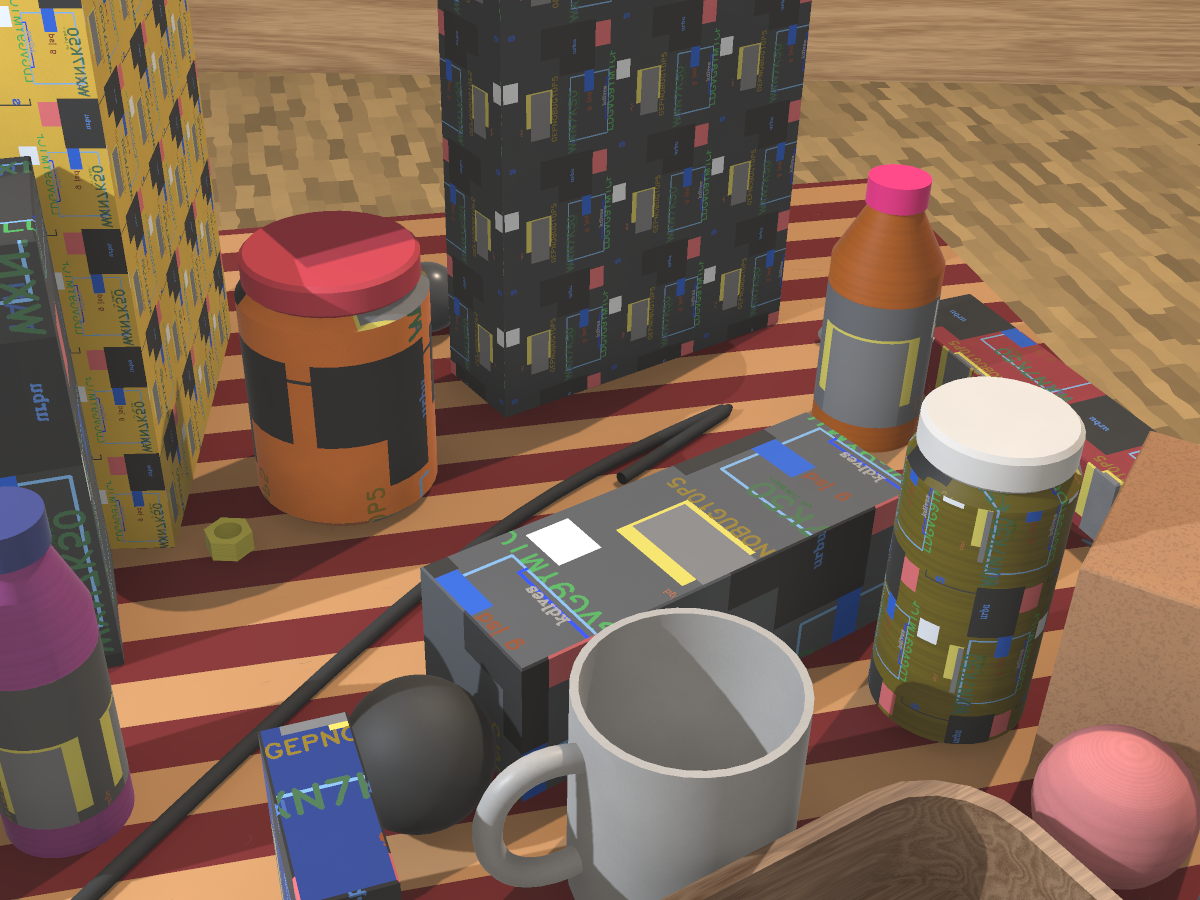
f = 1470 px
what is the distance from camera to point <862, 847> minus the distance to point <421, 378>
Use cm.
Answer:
-17.2
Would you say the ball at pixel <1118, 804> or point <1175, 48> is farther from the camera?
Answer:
point <1175, 48>
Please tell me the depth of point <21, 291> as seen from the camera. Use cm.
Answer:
50.7
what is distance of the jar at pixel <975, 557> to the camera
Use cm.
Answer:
52.4
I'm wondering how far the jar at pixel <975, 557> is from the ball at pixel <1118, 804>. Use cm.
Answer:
9.5
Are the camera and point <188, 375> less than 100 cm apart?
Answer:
yes
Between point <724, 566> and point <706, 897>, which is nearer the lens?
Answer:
point <706, 897>
